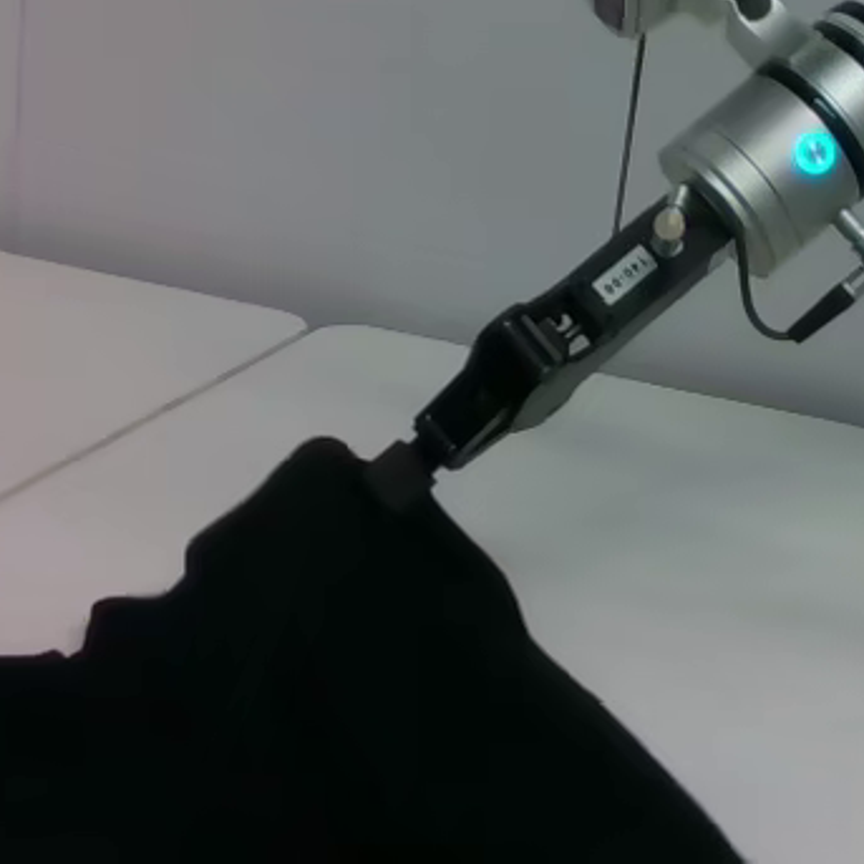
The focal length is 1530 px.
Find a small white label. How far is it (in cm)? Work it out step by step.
Pixel: (636, 265)
Endpoints: (599, 297), (650, 255)
Span in pixels = √((650 − 599)² + (297 − 255)²) = 66 px
True span ≈ 2.2 cm
Distance = focal length × true span / span in pixels = 1530 × 2.2 / 66 = 51.0 cm
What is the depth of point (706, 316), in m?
0.89
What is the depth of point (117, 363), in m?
0.79
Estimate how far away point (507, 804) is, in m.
0.43
